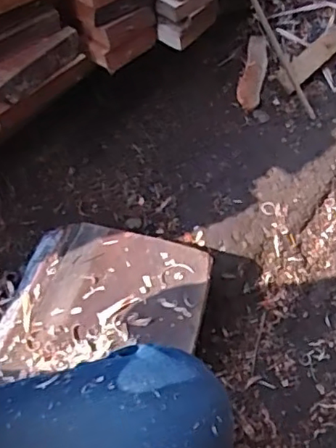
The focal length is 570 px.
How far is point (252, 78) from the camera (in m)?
1.380
